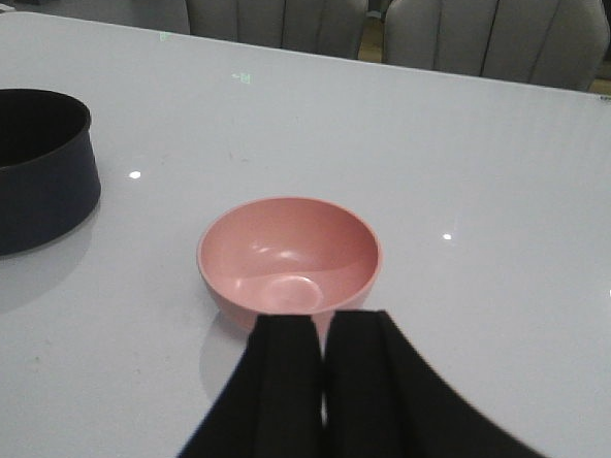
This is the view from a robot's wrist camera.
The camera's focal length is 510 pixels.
### does the spot at (473, 14) exceed 20 inches in distance from the camera
True or false?
true

### please estimate depth for the spot at (429, 79)
A rough figure will do. Answer in a sentence.
Seen from the camera, the spot at (429, 79) lies at a depth of 32 inches.

### How much greater is the camera distance to the spot at (94, 34) than to the spot at (217, 112)? A rough figure will do. Answer in a sentence.
Subtracting the depth of the spot at (217, 112) from that of the spot at (94, 34) gives 9 inches.

### Tell me the distance from the camera to the spot at (1, 445). A rough figure will do. Answer in a sentence.
The estimated depth of the spot at (1, 445) from the camera is 12 inches.

### In terms of distance from the camera, does the spot at (309, 321) exceed the spot at (245, 405)? True or false?
true

